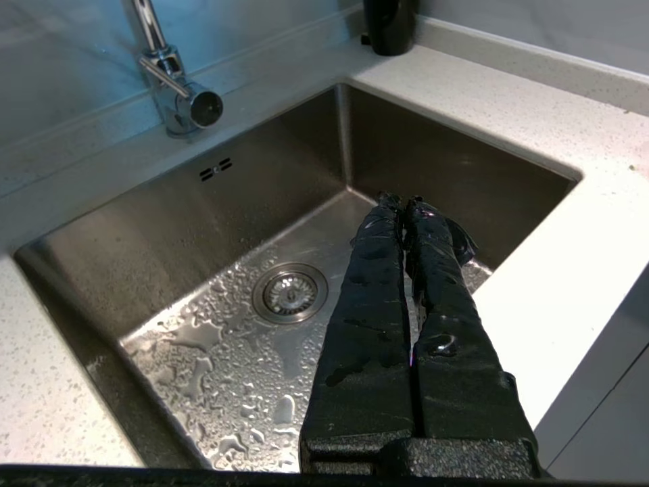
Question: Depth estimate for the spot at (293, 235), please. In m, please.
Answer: 0.754 m

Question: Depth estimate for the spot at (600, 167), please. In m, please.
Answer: 0.475 m

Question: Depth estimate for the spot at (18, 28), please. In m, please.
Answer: 0.484 m

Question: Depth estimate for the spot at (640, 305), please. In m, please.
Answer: 0.504 m

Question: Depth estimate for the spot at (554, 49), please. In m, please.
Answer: 0.592 m

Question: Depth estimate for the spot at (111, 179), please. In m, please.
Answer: 0.544 m

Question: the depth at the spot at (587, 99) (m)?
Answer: 0.576 m

